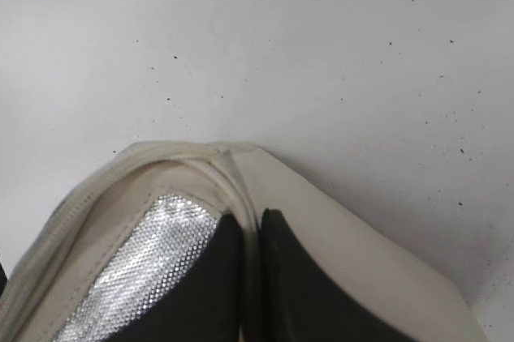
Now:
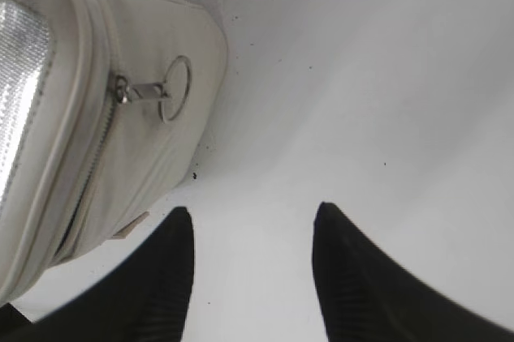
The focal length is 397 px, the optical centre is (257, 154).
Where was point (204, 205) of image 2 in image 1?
out of view
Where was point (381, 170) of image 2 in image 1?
out of view
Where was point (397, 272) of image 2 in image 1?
on the gripper
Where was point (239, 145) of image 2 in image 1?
out of view
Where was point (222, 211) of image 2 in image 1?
out of view
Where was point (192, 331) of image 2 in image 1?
out of view
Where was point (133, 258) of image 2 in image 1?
on the gripper
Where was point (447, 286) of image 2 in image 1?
out of view
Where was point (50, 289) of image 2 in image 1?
out of view
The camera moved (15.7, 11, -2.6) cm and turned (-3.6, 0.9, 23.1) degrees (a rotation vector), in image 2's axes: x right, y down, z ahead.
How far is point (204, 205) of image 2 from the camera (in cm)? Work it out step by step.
Same point in image 1: out of view, so can't triangulate
Depth ≈ 25.1 cm
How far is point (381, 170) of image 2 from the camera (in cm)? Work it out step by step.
Same point in image 1: out of view, so can't triangulate
Depth ≈ 21.8 cm
